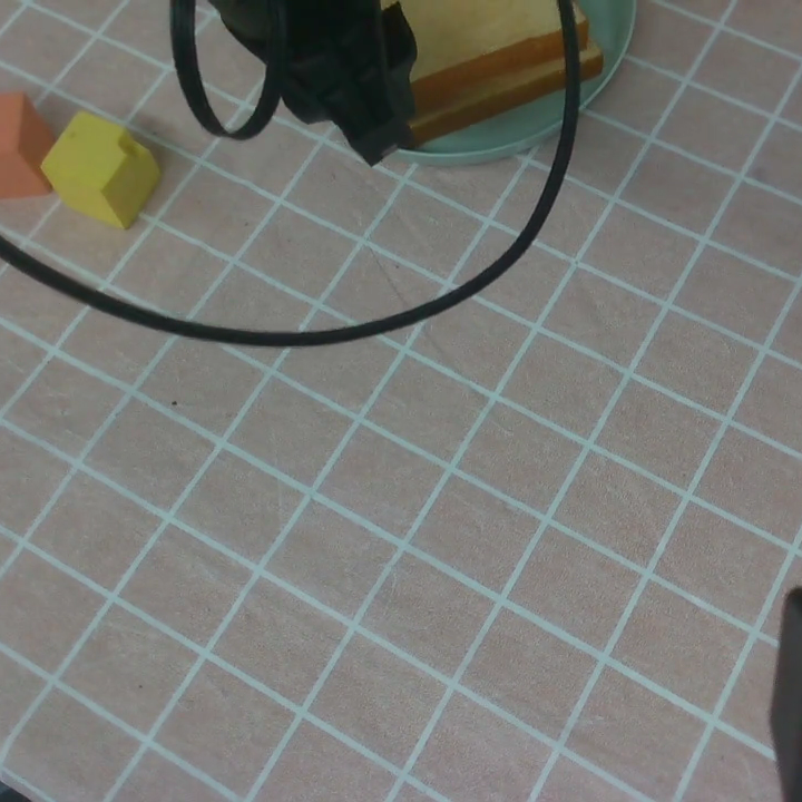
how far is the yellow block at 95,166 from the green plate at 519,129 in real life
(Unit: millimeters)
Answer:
About 206 mm
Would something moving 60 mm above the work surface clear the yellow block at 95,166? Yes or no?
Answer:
Yes
